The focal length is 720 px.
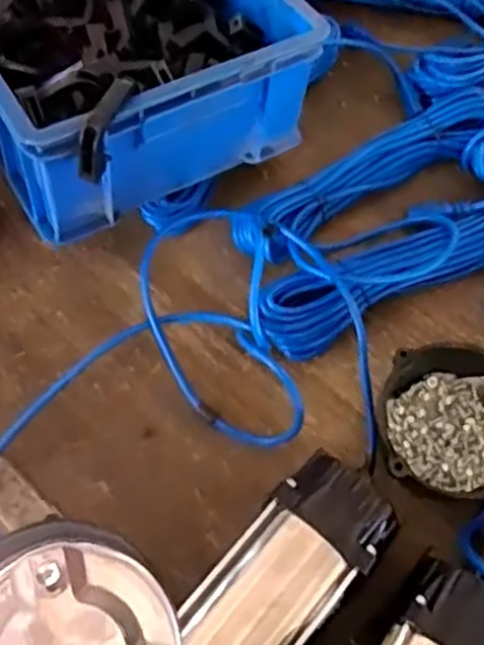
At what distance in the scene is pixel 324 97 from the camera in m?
0.858

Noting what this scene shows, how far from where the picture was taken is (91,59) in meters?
0.632

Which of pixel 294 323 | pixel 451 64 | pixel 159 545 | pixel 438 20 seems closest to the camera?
pixel 159 545

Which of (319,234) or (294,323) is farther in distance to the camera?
(319,234)

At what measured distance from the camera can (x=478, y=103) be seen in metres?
0.802

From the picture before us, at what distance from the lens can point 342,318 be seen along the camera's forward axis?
2.220ft

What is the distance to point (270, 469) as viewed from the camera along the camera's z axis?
65.0 cm

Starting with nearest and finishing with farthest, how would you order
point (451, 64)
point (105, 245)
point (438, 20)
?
1. point (105, 245)
2. point (451, 64)
3. point (438, 20)

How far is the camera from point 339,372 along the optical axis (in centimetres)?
70.3

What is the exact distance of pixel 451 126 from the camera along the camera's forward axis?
0.801 metres

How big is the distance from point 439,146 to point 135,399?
0.440 m

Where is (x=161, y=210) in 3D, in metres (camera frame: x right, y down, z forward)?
(-0.082, -0.115, 0.726)

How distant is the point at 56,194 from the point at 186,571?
0.347 m

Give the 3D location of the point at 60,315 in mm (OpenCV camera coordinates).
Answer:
(-178, -7, 703)

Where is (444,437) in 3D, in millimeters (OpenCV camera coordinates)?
(177, 100, 643)

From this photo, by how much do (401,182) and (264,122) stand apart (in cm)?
19.5

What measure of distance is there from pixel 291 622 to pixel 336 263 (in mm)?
331

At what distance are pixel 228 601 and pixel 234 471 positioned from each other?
14.8cm

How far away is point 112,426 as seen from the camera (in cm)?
64.9

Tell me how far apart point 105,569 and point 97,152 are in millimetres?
331

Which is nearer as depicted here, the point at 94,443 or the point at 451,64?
the point at 94,443

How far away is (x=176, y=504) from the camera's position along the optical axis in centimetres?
63.2

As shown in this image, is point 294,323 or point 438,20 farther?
point 438,20
